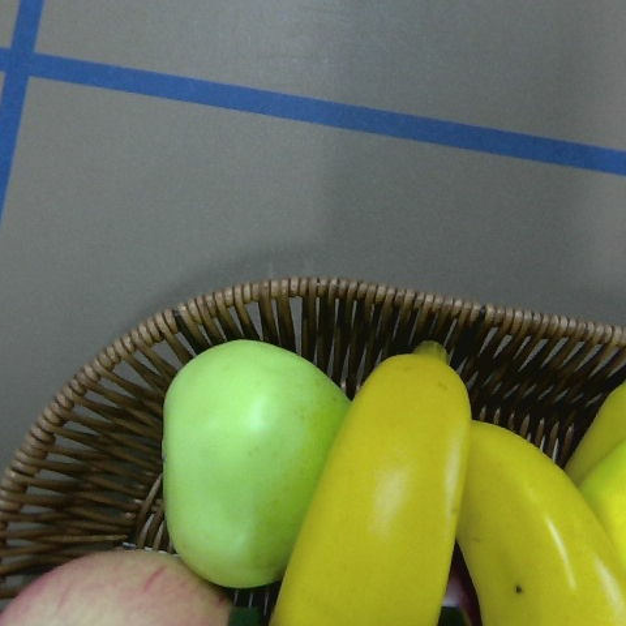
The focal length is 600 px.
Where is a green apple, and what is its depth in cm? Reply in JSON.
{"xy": [253, 411], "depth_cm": 17.5}
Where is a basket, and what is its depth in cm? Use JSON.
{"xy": [78, 492], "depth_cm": 21.6}
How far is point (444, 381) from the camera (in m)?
0.150
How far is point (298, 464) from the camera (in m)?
0.171
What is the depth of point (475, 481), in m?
0.158
